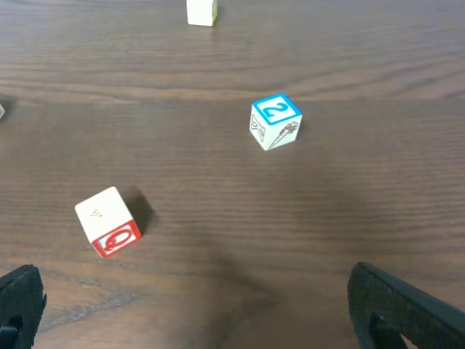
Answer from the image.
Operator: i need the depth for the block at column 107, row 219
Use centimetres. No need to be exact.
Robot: ~20 cm
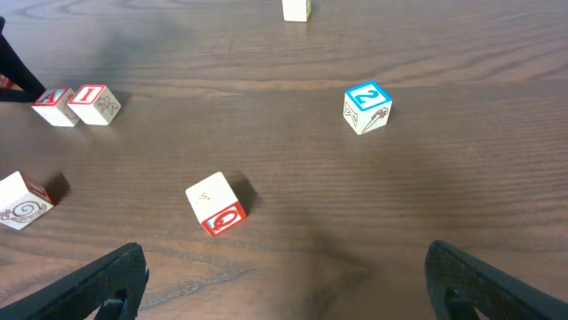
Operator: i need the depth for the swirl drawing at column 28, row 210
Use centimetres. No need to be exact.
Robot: ~23 cm
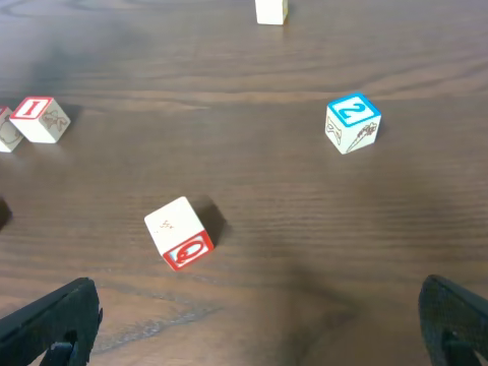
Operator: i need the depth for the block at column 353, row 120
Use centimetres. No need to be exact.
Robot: ~24 cm
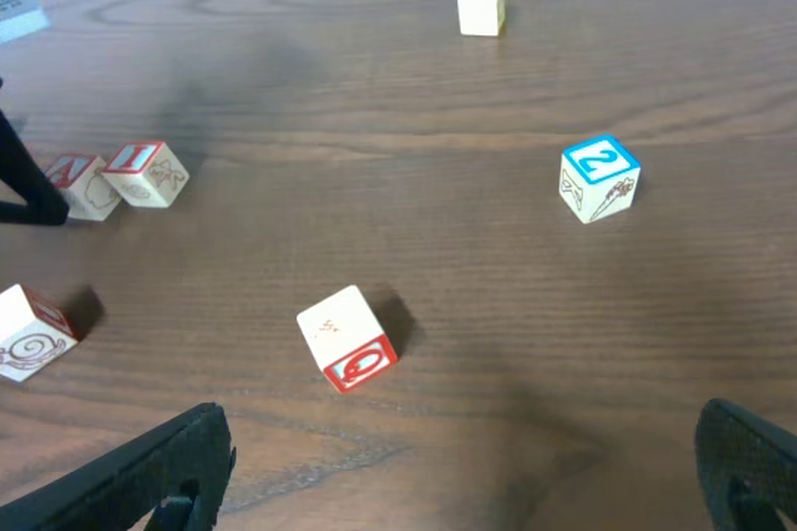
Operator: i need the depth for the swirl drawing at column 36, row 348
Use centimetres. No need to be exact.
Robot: ~23 cm
